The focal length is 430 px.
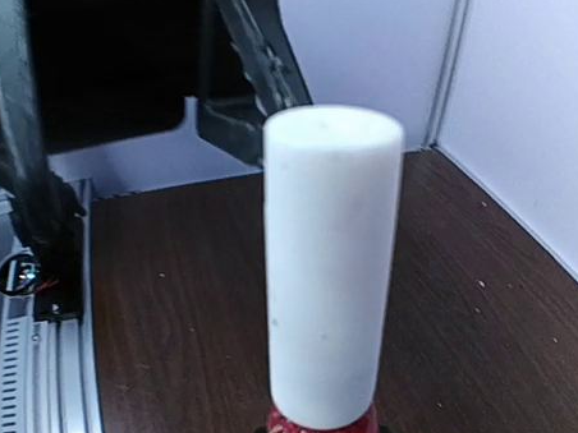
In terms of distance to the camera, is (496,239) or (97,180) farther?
(97,180)

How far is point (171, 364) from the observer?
460mm

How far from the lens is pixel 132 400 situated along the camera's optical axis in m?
0.42

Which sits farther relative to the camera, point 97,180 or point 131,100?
point 97,180

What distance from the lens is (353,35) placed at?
734mm

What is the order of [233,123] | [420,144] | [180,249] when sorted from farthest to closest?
[420,144] > [180,249] > [233,123]

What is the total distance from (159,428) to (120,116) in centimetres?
37.3

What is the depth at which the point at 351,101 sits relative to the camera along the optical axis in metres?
0.82

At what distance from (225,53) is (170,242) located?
20.70 inches

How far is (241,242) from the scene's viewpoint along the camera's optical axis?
63.2 cm

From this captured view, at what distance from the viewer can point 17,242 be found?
1.932 ft

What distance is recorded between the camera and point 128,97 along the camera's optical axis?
0.13 metres

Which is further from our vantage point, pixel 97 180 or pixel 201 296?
pixel 97 180

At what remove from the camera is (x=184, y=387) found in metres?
0.44

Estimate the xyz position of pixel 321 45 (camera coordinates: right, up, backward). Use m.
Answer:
(0.055, 0.302, -0.726)

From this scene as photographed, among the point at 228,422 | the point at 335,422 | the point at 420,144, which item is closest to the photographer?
the point at 335,422

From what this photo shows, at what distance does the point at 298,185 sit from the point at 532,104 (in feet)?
2.53

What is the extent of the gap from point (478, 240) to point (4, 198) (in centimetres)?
81.5

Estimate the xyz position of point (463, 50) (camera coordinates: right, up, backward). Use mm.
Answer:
(355, 343, -797)

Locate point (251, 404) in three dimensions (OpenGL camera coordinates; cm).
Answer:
(-4.2, -19.9, -43.1)

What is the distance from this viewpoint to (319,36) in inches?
28.04

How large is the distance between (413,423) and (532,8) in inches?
26.78

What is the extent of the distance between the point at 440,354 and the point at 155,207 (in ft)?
1.58
